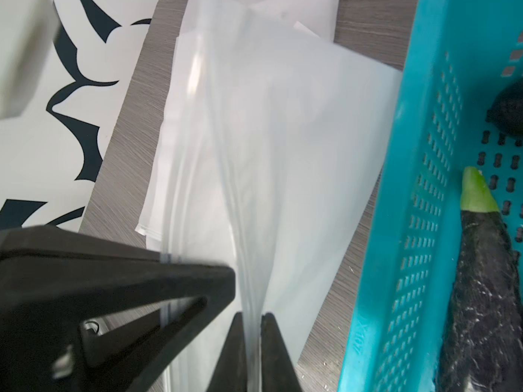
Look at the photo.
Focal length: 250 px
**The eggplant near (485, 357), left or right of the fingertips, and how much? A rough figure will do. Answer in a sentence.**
The horizontal offset in the image from the tool tip to the eggplant near (485, 357) is 13 centimetres right.

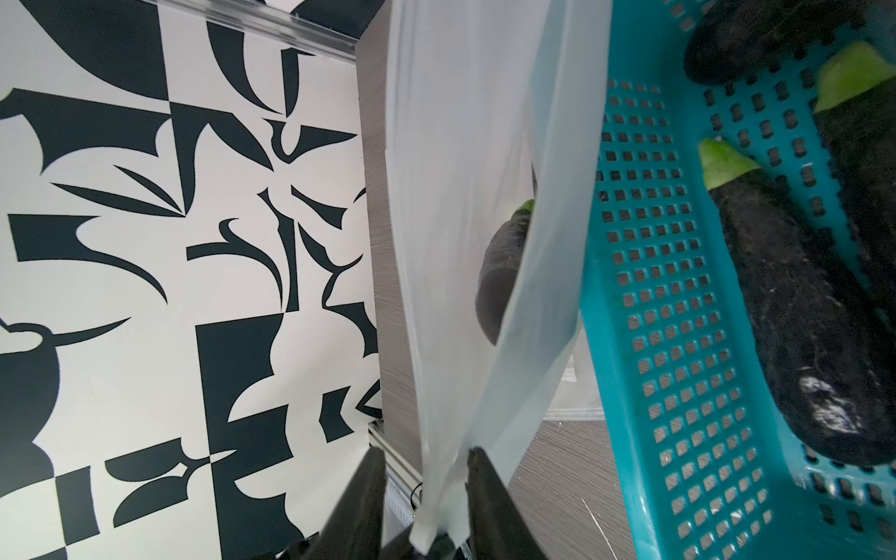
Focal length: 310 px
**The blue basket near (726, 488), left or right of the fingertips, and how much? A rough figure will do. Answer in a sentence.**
The horizontal offset in the image from the tool tip to the blue basket near (726, 488) is 15 centimetres right.

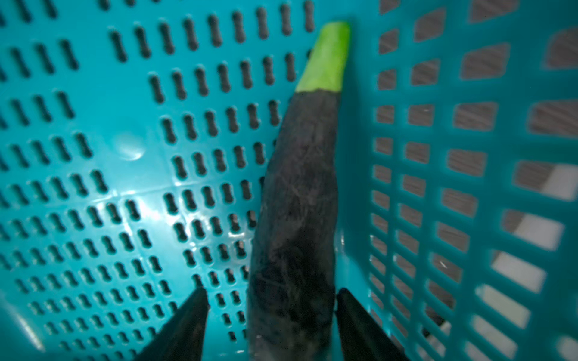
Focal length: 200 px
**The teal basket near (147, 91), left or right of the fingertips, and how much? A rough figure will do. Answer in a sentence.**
The horizontal offset in the image from the tool tip to the teal basket near (147, 91) is 5 centimetres left.

